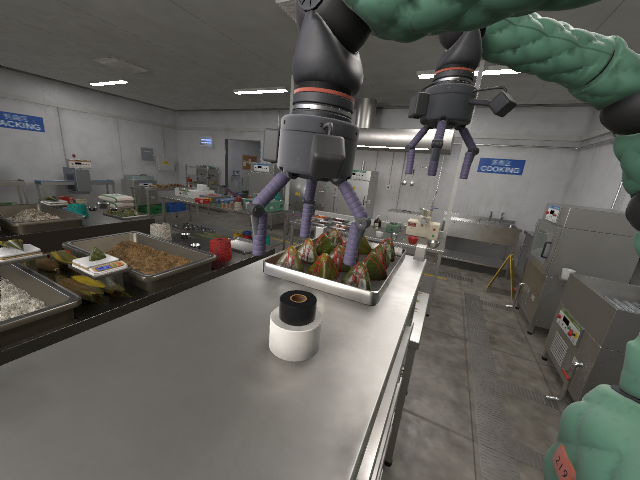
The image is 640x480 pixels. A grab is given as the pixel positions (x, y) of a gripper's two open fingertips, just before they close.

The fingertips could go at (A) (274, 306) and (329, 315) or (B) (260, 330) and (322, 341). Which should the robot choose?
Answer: A

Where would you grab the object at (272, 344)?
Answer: [[268, 321], [326, 315]]

